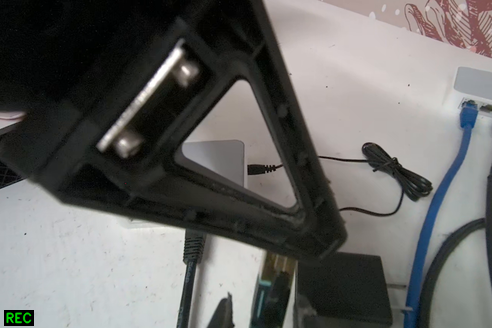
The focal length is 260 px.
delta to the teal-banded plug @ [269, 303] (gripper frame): right: 3 mm, up: 7 mm, back: 3 mm
